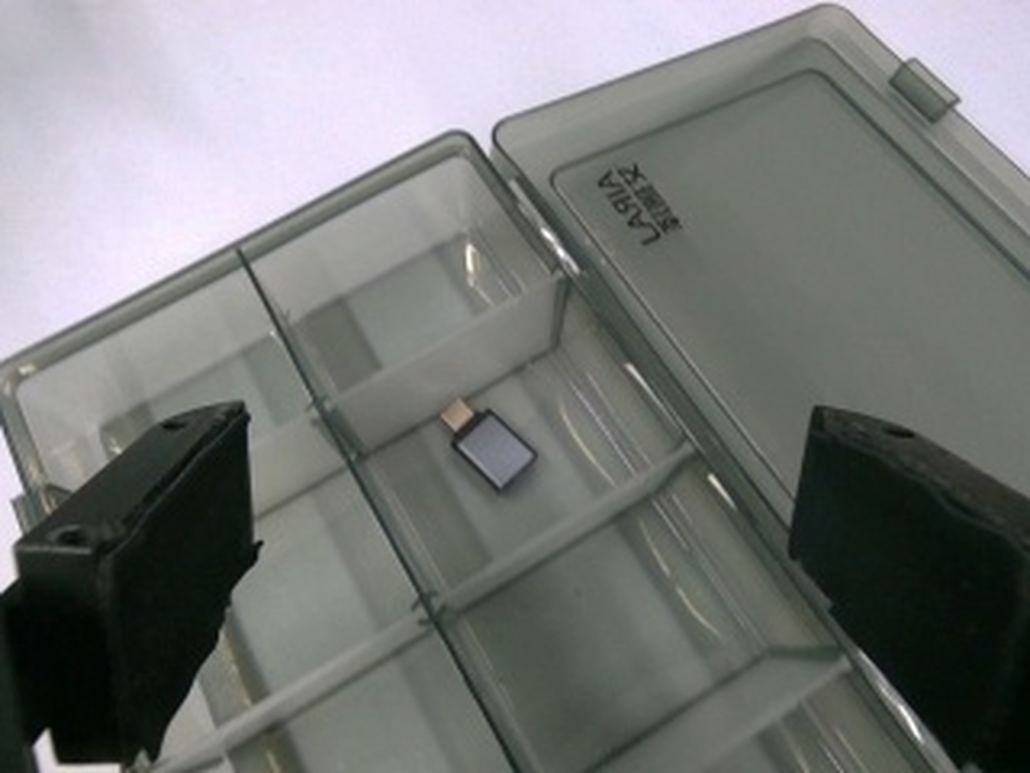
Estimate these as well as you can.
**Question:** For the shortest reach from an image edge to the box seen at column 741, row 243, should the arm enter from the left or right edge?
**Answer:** right

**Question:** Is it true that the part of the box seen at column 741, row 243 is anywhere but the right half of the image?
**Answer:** no

